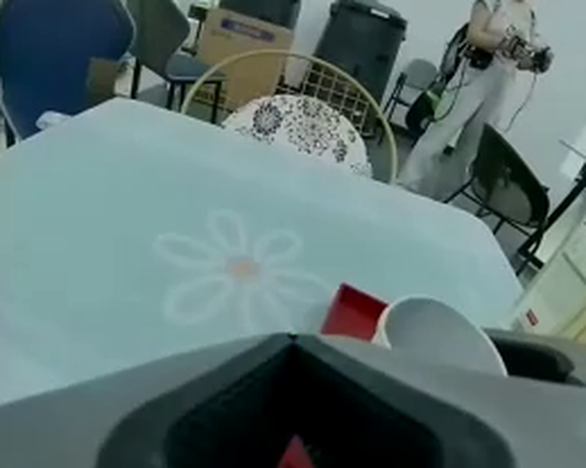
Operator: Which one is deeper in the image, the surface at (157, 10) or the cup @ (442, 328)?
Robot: the surface at (157, 10)
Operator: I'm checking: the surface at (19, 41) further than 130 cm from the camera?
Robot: no
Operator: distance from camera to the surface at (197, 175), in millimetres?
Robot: ~377 mm
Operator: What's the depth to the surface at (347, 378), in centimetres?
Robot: ~8.3 cm
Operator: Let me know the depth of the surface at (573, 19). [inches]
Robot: ~86.0 in
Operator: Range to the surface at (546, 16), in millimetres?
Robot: ~2217 mm
